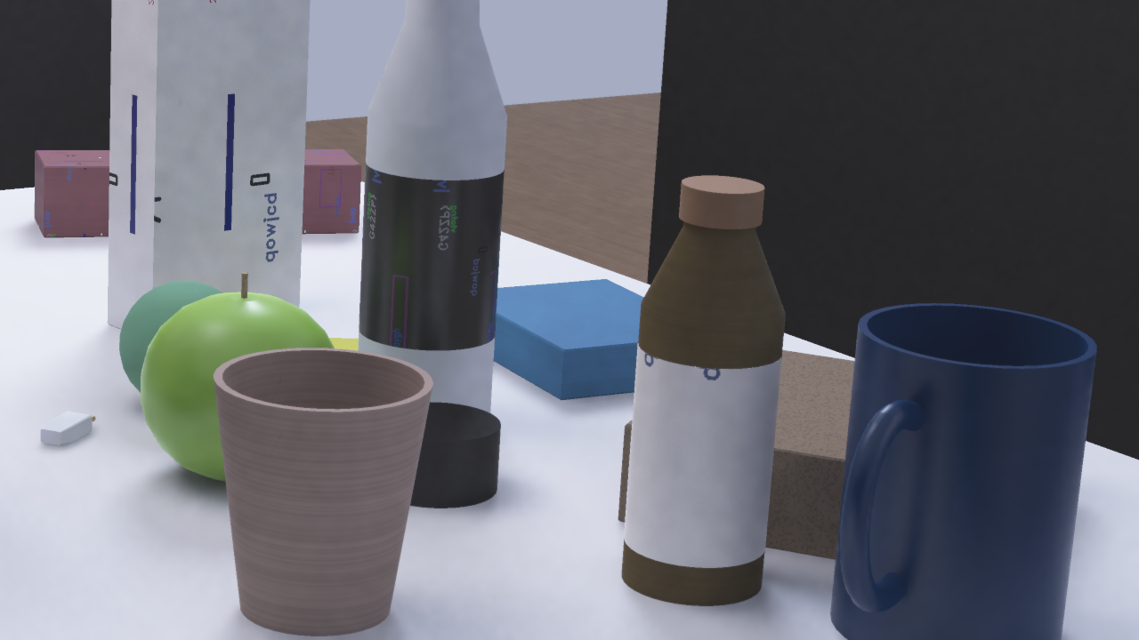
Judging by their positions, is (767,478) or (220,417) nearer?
(220,417)

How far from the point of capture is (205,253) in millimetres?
1201

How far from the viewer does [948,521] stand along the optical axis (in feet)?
2.784

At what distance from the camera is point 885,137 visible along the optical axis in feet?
5.382

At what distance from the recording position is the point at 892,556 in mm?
861

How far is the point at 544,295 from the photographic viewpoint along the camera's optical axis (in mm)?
1227

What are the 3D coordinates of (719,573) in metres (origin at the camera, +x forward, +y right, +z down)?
(0.904, 0.055, 0.093)

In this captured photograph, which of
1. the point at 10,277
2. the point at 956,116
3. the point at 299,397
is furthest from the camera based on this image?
the point at 956,116

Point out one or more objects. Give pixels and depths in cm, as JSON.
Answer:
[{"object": "plug", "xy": [67, 428], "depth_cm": 103.4}, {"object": "mug", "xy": [961, 475], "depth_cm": 84.3}]

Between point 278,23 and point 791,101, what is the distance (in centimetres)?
58.6

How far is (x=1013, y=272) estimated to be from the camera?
1.568 meters

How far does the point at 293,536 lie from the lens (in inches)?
33.16

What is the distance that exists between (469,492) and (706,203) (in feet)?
0.597

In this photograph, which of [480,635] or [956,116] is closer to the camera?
[480,635]

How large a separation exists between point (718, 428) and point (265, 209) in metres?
0.401

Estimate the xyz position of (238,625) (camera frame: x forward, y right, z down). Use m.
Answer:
(0.862, -0.115, 0.106)

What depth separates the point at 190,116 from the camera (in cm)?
117.6

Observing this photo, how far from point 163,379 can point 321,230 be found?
1.497 ft
